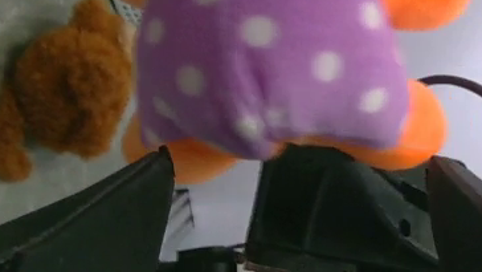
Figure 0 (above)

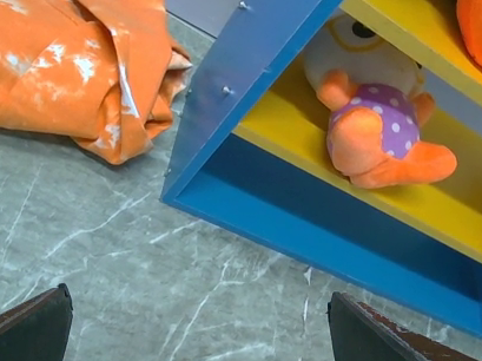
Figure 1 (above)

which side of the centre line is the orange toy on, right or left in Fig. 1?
Right
